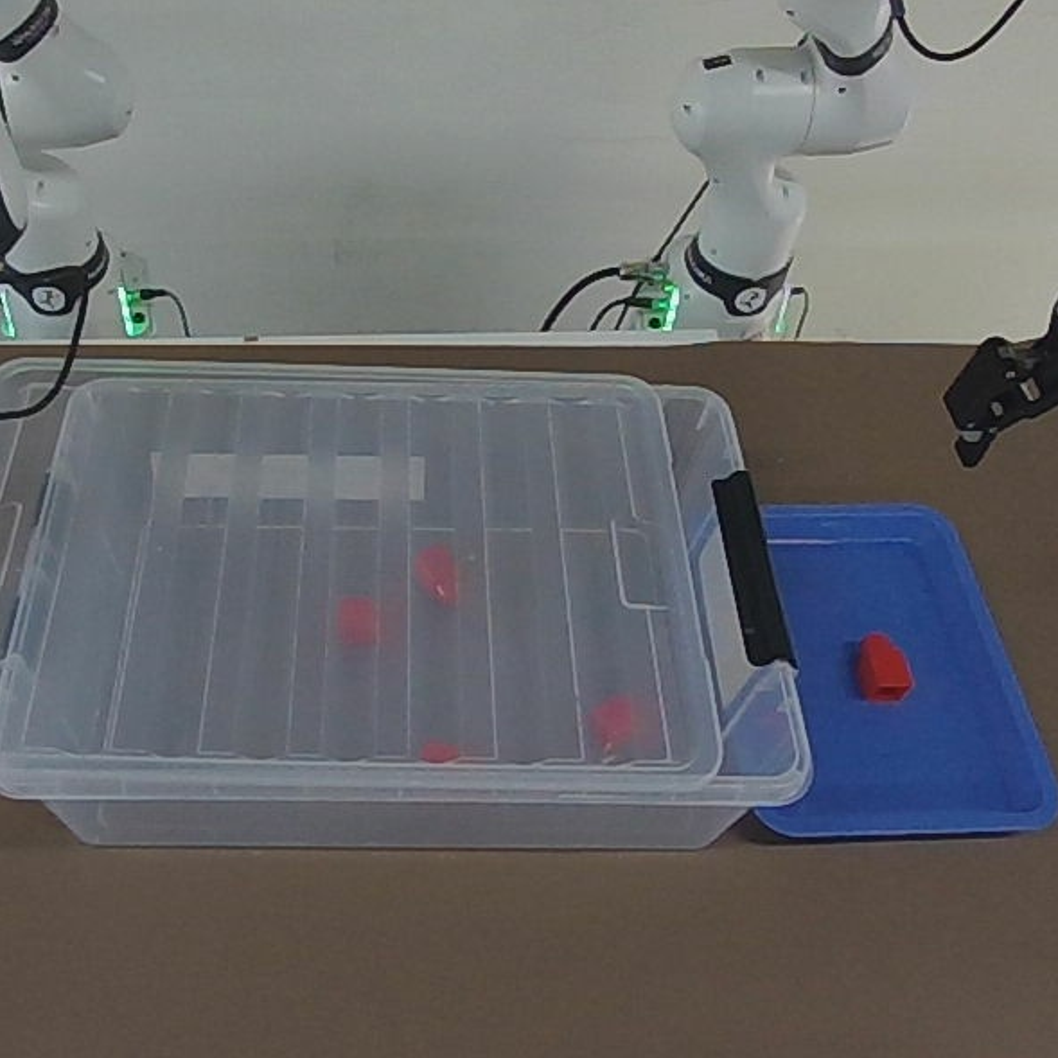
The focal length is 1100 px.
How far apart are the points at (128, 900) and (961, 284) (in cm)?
187.3
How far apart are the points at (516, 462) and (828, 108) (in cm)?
53.8
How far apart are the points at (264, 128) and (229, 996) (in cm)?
133.7
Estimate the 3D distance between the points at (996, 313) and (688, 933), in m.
1.711
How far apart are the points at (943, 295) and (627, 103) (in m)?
0.772
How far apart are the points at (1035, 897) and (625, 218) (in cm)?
130.9
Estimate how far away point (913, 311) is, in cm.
206.5
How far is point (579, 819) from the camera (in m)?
0.921
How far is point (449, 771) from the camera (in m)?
0.758
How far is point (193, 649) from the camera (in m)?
0.807
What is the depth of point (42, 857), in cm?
89.8
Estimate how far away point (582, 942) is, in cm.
86.5
